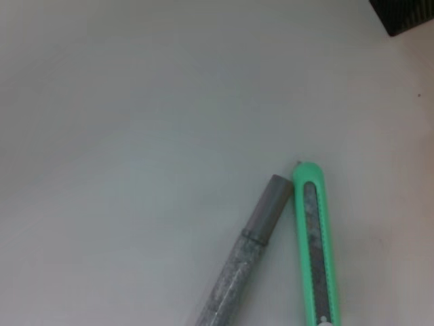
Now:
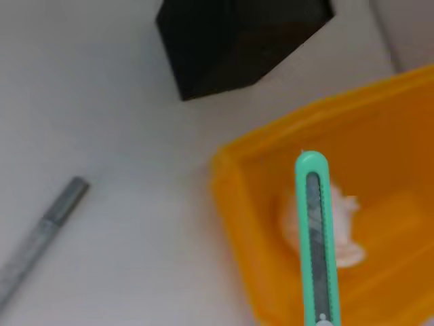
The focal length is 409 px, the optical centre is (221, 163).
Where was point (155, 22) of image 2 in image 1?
out of view
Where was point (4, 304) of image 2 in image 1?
out of view
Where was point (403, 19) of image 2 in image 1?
out of view
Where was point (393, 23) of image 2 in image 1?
out of view
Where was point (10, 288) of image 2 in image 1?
out of view
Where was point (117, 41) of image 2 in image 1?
out of view
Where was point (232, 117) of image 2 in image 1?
out of view
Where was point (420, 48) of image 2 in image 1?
out of view
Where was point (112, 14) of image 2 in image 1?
out of view
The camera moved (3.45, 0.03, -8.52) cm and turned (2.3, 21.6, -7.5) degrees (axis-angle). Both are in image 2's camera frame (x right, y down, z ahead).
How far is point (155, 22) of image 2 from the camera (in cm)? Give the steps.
Match in image 1: out of view, so can't triangulate
Depth ≈ 32.6 cm
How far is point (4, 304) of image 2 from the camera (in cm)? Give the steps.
Match in image 1: out of view, so can't triangulate
Depth ≈ 24.9 cm
